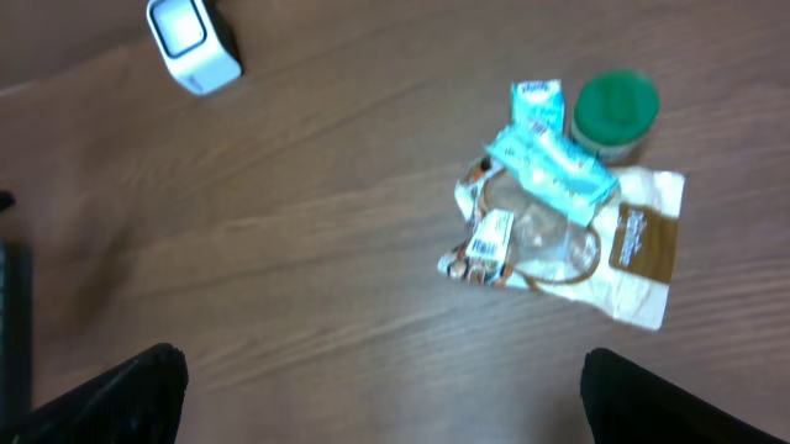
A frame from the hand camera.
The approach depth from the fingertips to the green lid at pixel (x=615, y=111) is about 28.7 cm.
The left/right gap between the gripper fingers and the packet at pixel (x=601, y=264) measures 19.7 cm to the right.
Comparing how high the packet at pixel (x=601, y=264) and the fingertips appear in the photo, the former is higher.
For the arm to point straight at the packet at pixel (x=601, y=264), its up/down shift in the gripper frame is 12.4 cm down.
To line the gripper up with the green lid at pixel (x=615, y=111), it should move 19.4 cm to the right and 1.3 cm up.
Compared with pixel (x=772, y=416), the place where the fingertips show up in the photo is higher.
